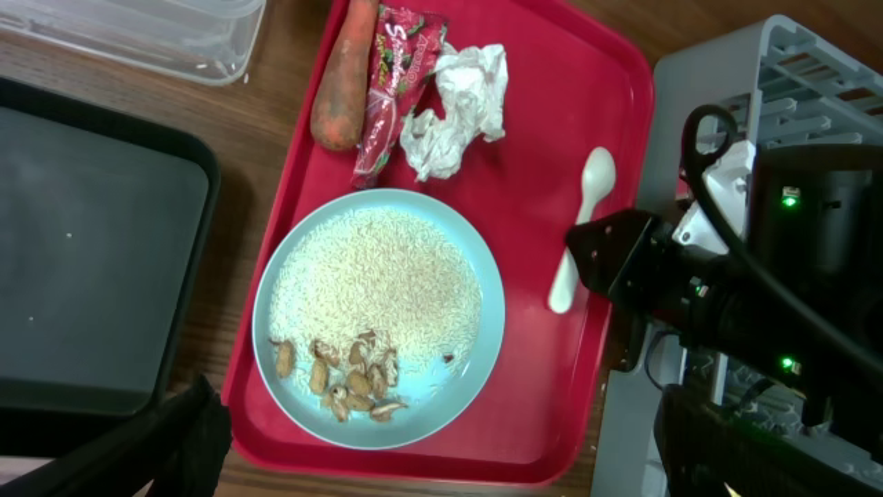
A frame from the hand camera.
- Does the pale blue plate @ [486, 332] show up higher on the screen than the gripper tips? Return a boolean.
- True
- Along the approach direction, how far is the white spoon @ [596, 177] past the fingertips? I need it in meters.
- 0.329 meters
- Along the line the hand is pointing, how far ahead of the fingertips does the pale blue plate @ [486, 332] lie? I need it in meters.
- 0.224 meters
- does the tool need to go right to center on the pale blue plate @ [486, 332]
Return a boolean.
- True
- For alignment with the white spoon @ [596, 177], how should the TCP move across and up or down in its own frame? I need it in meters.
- Right: 0.141 meters, down: 0.050 meters
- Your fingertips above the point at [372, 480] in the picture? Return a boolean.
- True
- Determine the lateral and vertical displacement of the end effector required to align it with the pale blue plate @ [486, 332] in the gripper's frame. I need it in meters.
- Right: 0.035 meters, down: 0.146 meters
